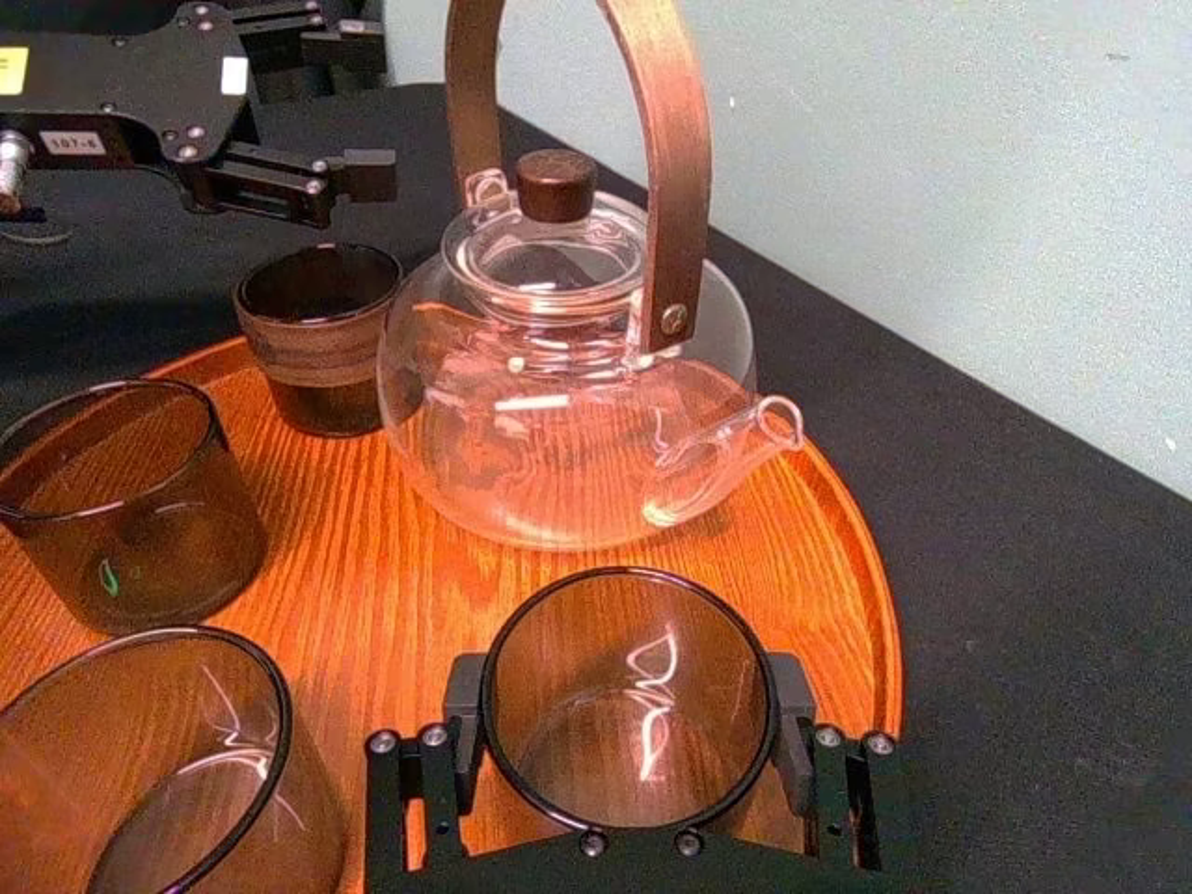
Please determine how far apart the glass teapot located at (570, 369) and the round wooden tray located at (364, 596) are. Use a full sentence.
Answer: Measured point to point, the glass teapot located at (570, 369) and the round wooden tray located at (364, 596) are 10.7 centimetres apart.
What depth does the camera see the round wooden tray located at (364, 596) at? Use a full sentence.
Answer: The range from the camera to the round wooden tray located at (364, 596) is 25.2 centimetres.
